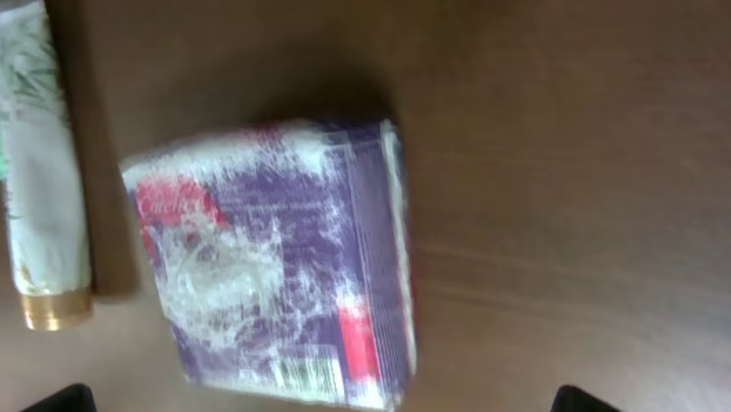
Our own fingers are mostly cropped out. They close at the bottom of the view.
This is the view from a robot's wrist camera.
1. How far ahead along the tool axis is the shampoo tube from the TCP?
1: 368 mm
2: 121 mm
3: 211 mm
3
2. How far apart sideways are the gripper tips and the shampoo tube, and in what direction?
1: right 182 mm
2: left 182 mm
2
